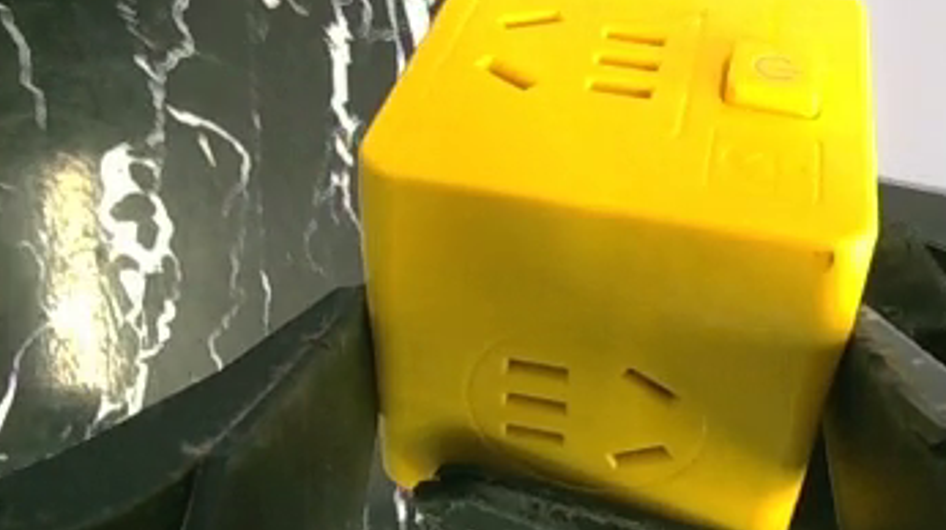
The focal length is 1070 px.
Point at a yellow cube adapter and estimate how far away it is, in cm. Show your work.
Pixel: (619, 159)
Edge pixels: (362, 196), (864, 277)
Span in pixels = sqrt((864 - 362)^2 + (277 - 196)^2) = 508 px
Actual span: about 5.7 cm
Depth = focal length * actual span / span in pixels = 1070 * 5.7 / 508 = 12.0 cm
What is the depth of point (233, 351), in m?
0.392
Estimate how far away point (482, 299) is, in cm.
12.5
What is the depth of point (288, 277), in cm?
41.2
